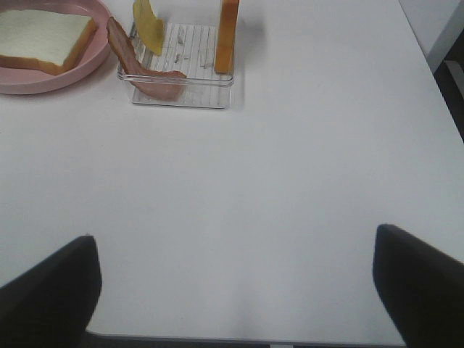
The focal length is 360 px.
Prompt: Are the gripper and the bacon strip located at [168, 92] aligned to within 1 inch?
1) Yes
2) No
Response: 2) No

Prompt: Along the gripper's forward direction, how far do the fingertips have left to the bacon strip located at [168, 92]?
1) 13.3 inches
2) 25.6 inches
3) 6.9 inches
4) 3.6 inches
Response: 1) 13.3 inches

